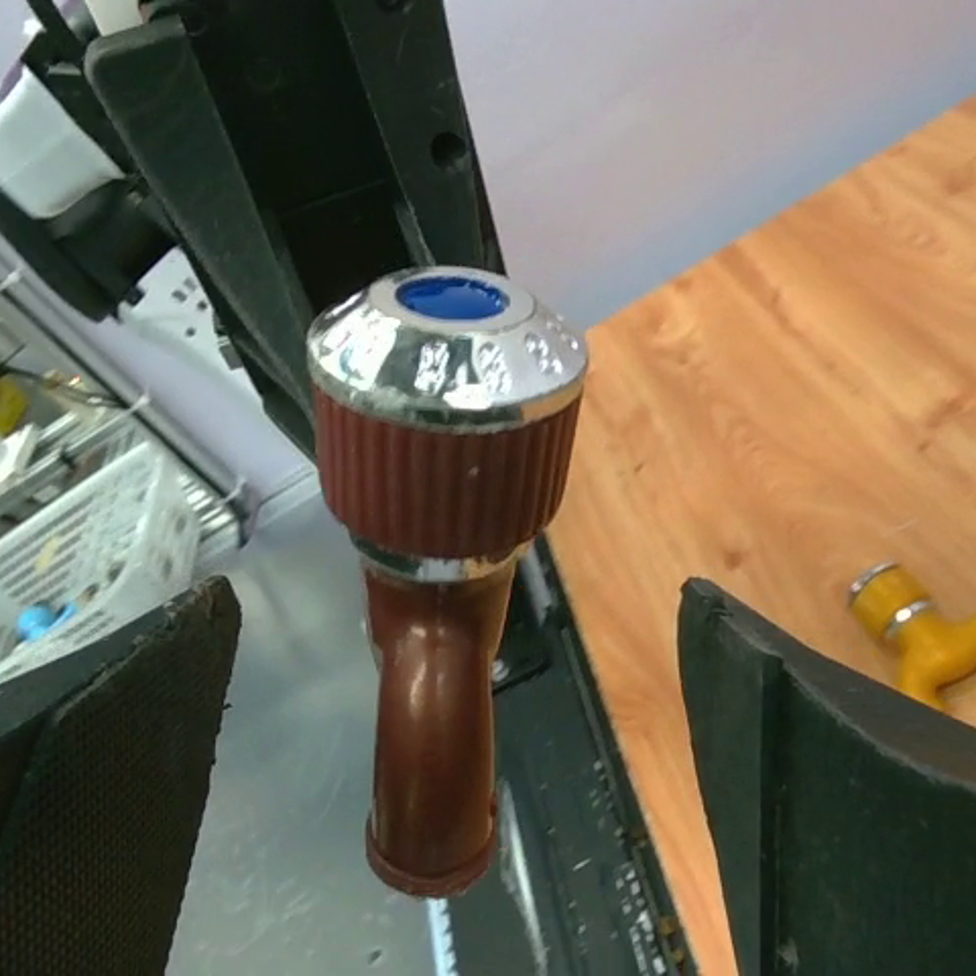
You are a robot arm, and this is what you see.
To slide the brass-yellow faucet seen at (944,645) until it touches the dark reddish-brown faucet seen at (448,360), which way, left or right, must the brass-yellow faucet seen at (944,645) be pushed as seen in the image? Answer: Left
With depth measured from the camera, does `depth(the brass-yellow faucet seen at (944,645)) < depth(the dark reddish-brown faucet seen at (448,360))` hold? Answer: No
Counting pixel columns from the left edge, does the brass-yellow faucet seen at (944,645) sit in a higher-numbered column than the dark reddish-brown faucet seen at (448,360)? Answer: Yes
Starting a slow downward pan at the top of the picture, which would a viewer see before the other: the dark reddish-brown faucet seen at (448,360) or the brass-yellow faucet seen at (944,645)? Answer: The dark reddish-brown faucet
